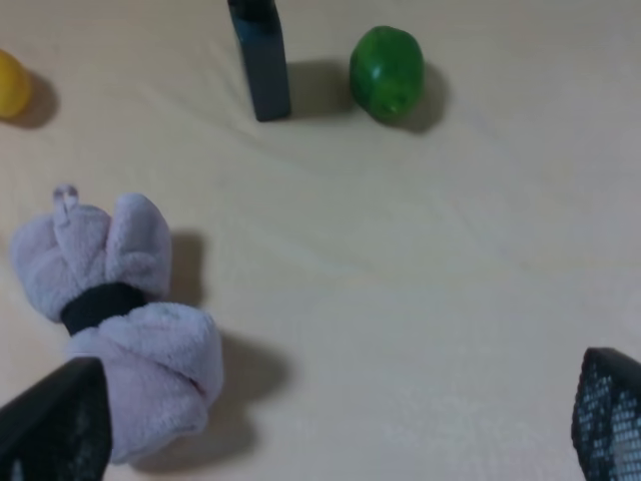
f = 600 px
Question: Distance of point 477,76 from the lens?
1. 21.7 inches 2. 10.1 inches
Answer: 1

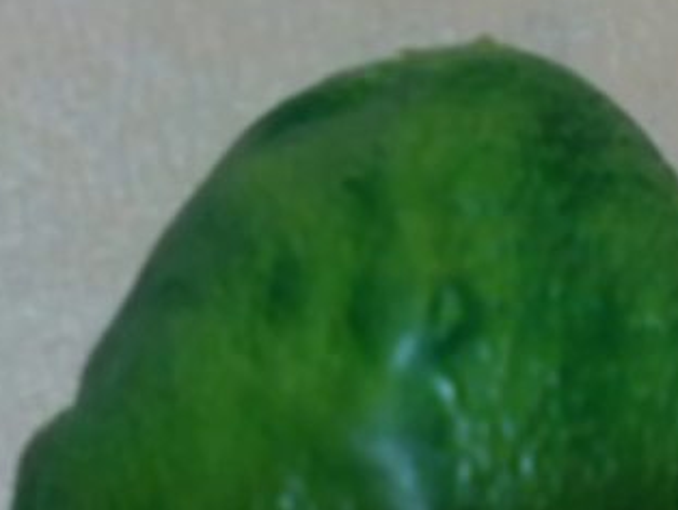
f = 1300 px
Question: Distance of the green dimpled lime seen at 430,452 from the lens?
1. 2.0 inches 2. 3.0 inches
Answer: 2

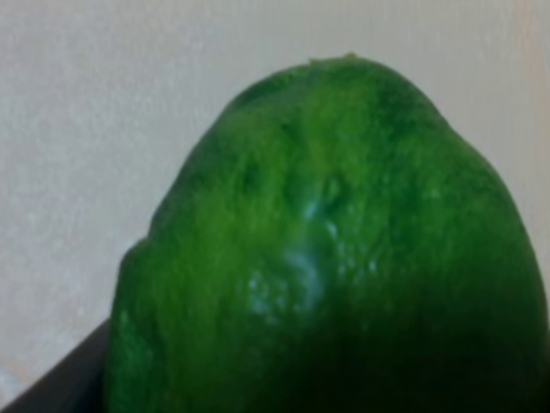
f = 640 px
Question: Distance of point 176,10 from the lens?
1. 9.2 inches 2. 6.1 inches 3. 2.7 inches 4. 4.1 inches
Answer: 1

